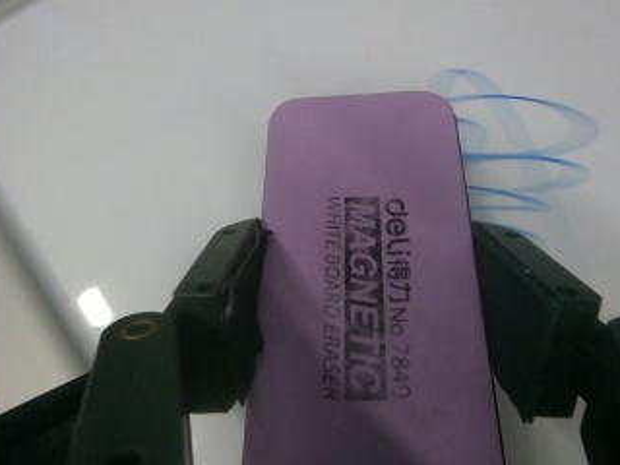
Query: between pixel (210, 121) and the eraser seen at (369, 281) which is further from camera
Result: My answer is pixel (210, 121).
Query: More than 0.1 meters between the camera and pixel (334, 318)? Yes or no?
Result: no
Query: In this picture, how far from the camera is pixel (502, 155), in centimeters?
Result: Maybe 13.5 centimeters.
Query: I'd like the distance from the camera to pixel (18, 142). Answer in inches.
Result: 6.5 inches from the camera.
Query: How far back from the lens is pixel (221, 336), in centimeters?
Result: About 6.9 centimeters from the camera.
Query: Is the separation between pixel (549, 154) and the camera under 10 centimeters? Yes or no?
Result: no
